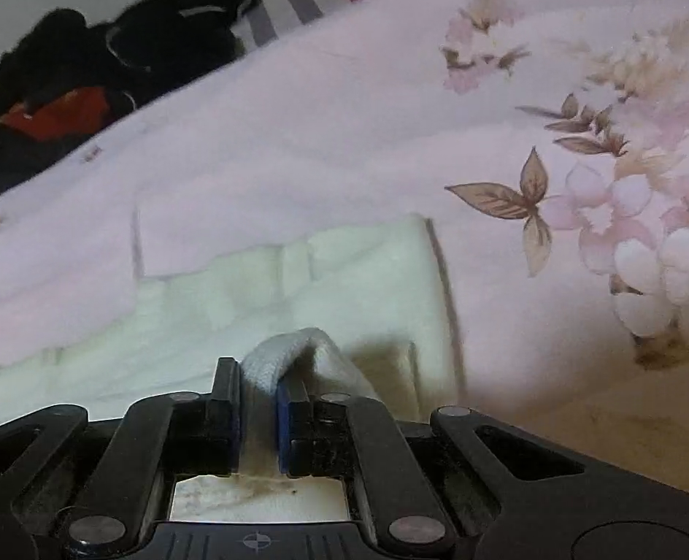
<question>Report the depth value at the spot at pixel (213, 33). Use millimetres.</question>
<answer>approx. 1021 millimetres</answer>
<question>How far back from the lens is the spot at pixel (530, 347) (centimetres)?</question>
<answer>approx. 20.1 centimetres</answer>
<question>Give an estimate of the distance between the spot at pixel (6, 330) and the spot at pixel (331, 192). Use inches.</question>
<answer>approx. 8.8 inches</answer>
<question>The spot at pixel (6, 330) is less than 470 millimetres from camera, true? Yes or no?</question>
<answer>yes</answer>
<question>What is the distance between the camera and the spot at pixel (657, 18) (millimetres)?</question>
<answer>approx. 267 millimetres</answer>
